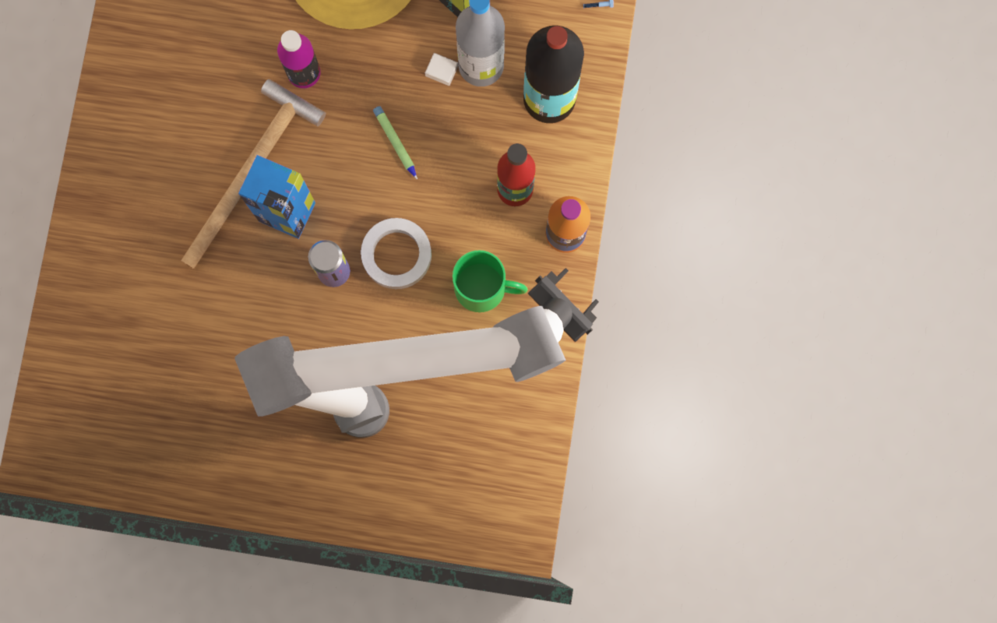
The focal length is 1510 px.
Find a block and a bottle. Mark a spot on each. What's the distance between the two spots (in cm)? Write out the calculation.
Block: at (442, 69), depth: about 250.4 cm
Bottle: at (480, 43), depth: about 232.3 cm
Difference across the image: about 6.8 cm
Depth difference = 250.4 - 232.3 = 18.1 cm
Straight-line distance = sqrt(difference across the image^2 + depth difference^2) = sqrt(6.8^2 + 18.1^2) = 19.3 cm
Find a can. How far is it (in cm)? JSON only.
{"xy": [329, 263], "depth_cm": 233.9}
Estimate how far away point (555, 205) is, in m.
2.348
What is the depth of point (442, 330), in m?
2.458
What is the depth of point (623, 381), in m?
3.136
